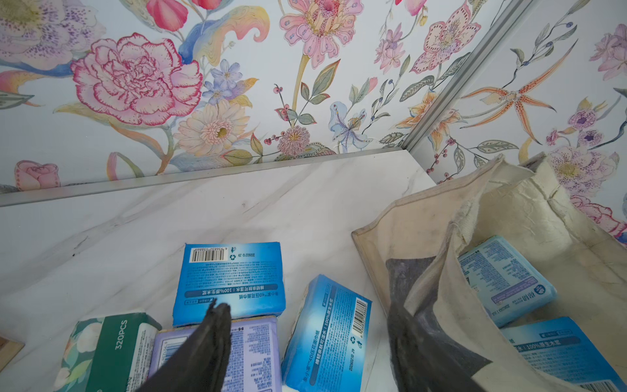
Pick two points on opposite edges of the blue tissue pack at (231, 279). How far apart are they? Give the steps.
True size ~ 12.7 cm
Opposite edges: (178, 285), (282, 275)
Apparent size = sqrt((282 - 178)**2 + (285 - 275)**2) = 104 px
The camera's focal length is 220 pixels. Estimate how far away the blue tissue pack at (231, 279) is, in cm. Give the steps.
Distance from the camera = focal length * true size / apparent size = 220 * 12.7 / 104 = 26.9 cm
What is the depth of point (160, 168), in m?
0.432
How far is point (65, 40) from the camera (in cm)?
25.7
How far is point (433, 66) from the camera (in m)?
0.578
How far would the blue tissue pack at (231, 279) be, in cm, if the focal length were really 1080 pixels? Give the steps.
Distance from the camera = focal length * true size / apparent size = 1080 * 12.7 / 104 = 131.9 cm
